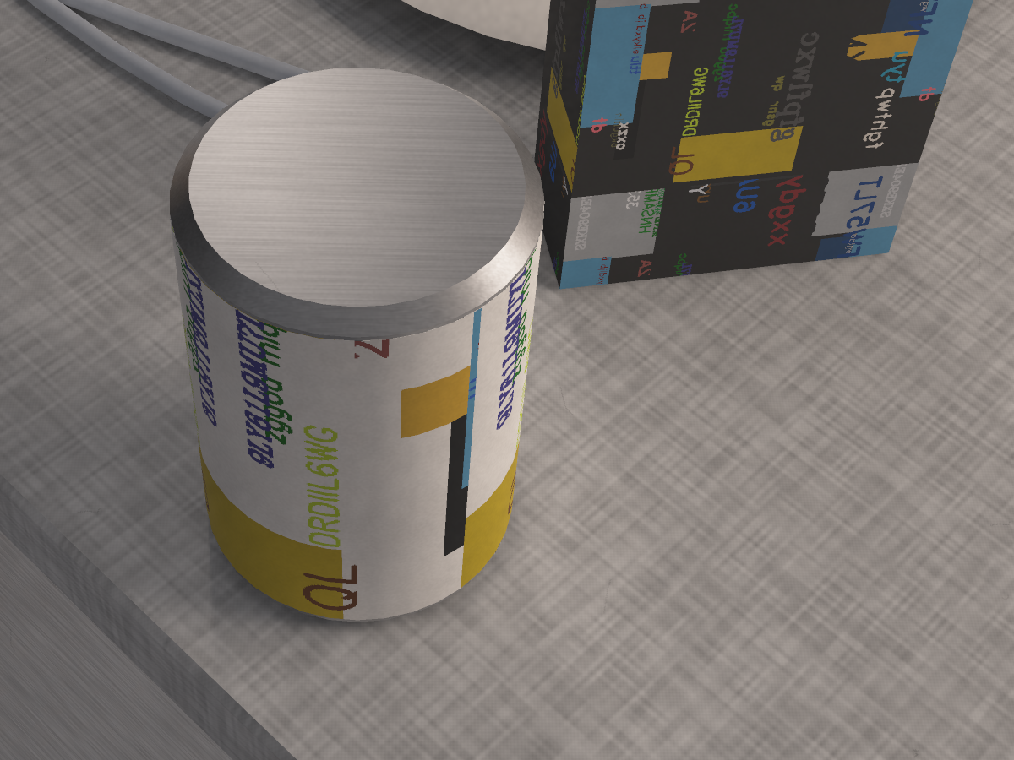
Along the camera's viewing axis, the can seen at (357, 334) is 13 in out.
Along the camera's viewing axis, the surface at (325, 280) is 13 in out.
Along the camera's viewing axis, the surface at (460, 381) is 14 in out.
Along the camera's viewing axis, the surface at (554, 589) is 17 in out.
Along the camera's viewing axis, the surface at (779, 77) is 17 in out.
Along the camera's viewing axis, the surface at (224, 235) is 13 in out.
From the lens, the surface at (937, 72) is about 17 in away.
A straight line from the surface at (779, 77) to the can seen at (357, 334) would be 6 in long.
